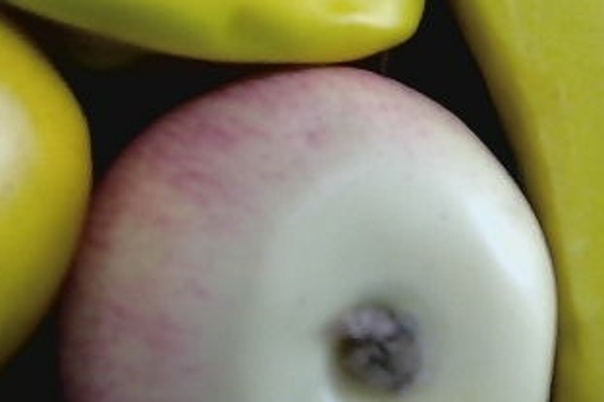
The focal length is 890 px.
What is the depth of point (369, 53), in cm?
14.2
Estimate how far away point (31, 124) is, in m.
0.110
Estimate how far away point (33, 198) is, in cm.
10.8
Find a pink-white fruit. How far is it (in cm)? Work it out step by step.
Location: (309, 306)
Edges: (62, 326), (552, 326)
Span in the image = 552 - 62 = 490 px
Actual span ≈ 6.9 cm
Distance = focal length × actual span / span in the image = 890 × 6.9 / 490 = 12.5 cm
